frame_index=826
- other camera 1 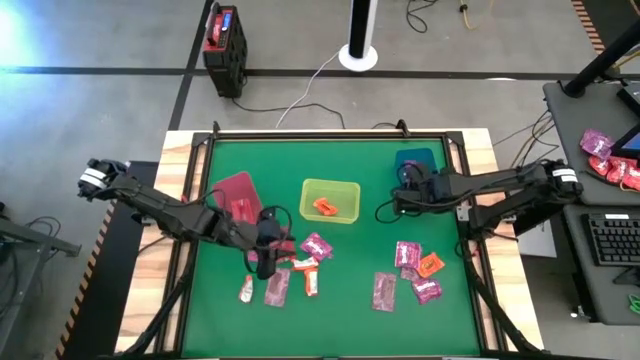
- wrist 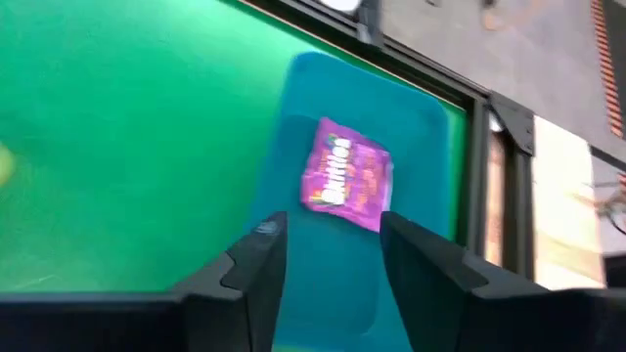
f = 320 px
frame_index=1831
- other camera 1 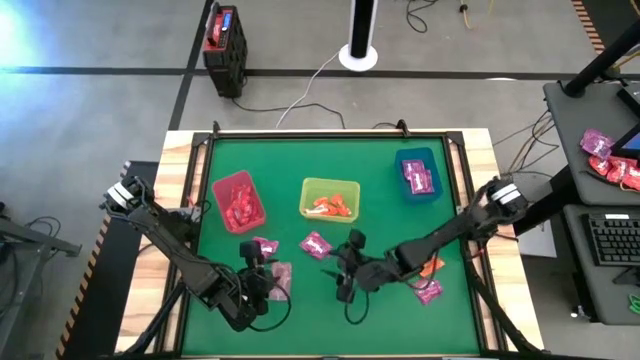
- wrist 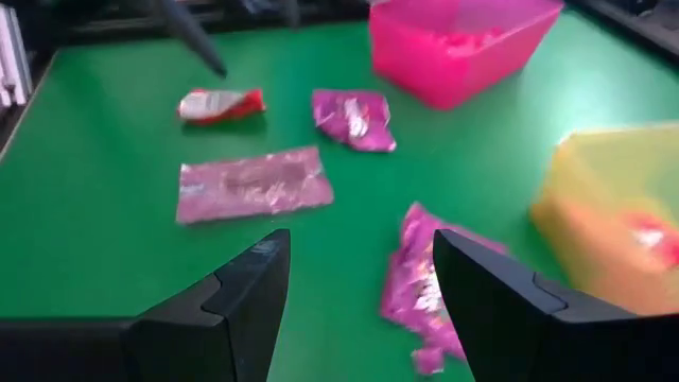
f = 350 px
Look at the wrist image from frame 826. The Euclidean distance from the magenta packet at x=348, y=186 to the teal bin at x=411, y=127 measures 7.3cm.
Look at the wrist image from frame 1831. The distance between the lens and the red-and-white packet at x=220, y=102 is 31.2cm.
